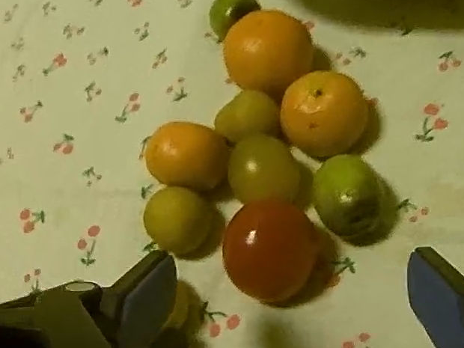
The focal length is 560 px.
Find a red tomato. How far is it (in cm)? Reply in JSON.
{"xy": [270, 242], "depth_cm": 18.6}
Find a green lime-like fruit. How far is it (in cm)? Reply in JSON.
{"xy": [233, 5], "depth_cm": 26.9}
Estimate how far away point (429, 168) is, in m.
0.221
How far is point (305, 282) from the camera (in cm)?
19.3
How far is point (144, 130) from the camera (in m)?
0.265
